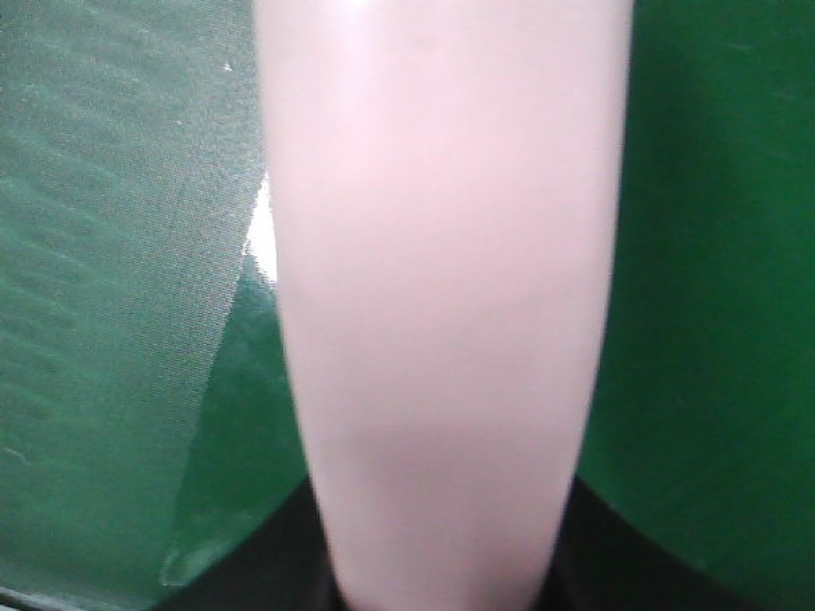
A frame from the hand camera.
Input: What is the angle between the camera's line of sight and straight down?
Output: about 4 degrees
